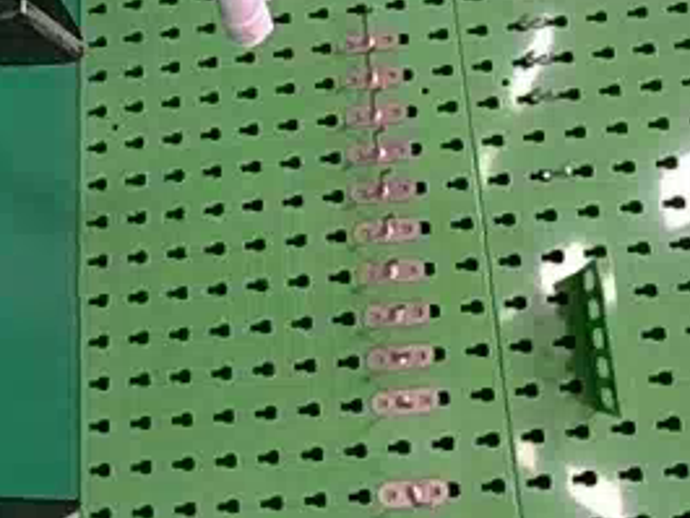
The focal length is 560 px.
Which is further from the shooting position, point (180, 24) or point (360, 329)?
point (180, 24)

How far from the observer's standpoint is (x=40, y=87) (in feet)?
2.199

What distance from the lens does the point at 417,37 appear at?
72.3 centimetres

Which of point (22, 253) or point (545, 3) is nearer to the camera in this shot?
point (22, 253)

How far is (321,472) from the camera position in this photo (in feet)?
2.057

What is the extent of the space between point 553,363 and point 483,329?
0.087 meters

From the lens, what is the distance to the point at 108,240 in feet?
2.322

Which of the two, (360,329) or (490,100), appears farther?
(490,100)

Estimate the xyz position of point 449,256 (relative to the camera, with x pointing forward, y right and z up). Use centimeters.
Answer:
(66.3, 12.3, 0.3)

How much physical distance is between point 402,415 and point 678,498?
1.021 feet

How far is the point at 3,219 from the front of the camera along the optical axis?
0.589 m

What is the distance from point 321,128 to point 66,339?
397 mm

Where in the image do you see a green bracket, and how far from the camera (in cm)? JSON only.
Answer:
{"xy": [594, 339], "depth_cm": 59.8}

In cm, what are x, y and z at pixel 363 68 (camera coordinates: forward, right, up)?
(72.3, 2.4, 24.1)

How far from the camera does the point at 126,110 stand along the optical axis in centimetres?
74.2

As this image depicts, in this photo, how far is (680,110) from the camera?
0.671 meters

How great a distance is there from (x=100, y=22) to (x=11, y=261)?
36.8cm

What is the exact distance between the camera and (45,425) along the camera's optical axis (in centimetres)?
61.1
